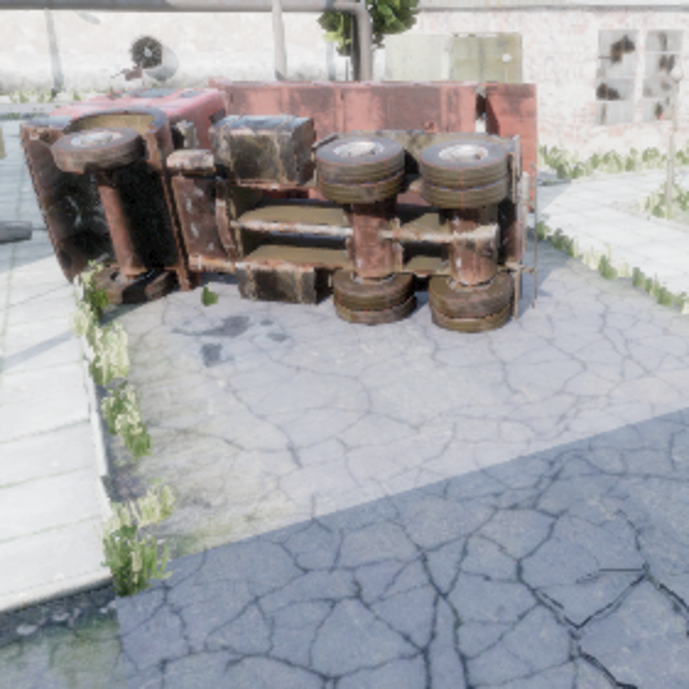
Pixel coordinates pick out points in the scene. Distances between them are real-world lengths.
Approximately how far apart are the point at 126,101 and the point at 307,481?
29.7ft

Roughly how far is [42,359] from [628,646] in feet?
29.2

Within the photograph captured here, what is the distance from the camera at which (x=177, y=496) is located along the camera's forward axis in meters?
8.42

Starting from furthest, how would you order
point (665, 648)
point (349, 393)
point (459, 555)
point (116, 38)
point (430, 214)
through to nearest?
point (116, 38), point (430, 214), point (349, 393), point (459, 555), point (665, 648)

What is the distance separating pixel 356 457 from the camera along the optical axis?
8.77m

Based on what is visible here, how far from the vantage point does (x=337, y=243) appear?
13420mm

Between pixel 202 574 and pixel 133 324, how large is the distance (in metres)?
6.44

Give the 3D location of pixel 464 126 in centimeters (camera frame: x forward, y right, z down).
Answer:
(1645, 263, -476)

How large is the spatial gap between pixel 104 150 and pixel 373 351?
516cm

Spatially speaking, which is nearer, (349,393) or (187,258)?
(349,393)

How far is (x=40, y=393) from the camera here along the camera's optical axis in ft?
35.7

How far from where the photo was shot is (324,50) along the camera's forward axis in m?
53.9

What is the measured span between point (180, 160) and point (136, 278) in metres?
2.41

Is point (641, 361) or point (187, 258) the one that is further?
point (187, 258)

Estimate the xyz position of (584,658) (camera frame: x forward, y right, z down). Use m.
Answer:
(5.87, 1.81, 2.30)

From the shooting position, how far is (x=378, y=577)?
6.97 metres

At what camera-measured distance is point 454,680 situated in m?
5.87

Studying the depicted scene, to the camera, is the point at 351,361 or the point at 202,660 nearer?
the point at 202,660

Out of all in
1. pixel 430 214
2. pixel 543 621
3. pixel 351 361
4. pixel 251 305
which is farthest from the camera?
pixel 251 305

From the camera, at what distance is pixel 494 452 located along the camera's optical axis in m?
8.59

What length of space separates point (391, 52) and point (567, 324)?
2292 centimetres

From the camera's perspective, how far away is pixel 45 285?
1506 centimetres

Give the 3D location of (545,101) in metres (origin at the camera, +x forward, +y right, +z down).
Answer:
(25.48, 6.92, -8.37)
